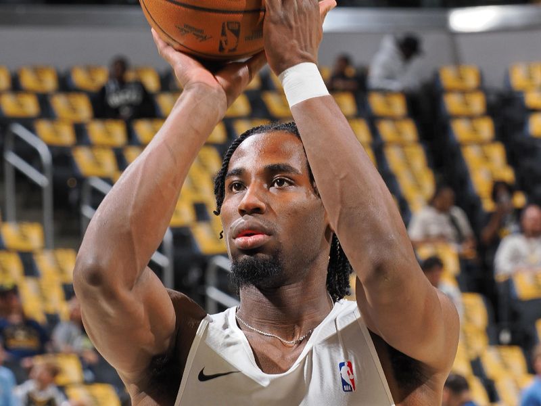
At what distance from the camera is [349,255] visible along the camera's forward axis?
409 cm

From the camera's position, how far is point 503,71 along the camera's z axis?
24.7m

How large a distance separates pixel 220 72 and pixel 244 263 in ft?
1.67

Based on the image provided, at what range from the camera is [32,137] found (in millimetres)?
17734

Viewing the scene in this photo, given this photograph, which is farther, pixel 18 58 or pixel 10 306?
pixel 18 58

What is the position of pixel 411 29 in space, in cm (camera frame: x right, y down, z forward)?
(193, -238, 2508)

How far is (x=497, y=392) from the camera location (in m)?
14.4

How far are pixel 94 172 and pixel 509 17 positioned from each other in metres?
8.87

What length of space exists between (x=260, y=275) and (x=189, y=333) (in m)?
0.24

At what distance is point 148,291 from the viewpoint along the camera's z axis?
428 centimetres

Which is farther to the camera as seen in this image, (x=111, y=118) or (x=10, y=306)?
(x=111, y=118)

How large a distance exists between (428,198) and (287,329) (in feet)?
48.6

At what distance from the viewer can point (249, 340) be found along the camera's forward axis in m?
4.76

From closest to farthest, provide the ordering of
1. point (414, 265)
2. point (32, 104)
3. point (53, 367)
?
point (414, 265) → point (53, 367) → point (32, 104)

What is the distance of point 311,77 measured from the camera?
4.34 metres

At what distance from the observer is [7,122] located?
18562 millimetres

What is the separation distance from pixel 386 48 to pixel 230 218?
1881 cm

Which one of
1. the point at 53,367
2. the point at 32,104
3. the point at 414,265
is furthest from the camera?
the point at 32,104

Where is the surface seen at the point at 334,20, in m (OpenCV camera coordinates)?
(0.85, -2.44, 24.45)

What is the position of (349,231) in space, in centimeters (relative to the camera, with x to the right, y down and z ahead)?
(18, 6, 407)

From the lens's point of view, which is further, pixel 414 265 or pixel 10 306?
pixel 10 306

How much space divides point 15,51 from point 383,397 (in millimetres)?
18316

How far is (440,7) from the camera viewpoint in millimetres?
25609
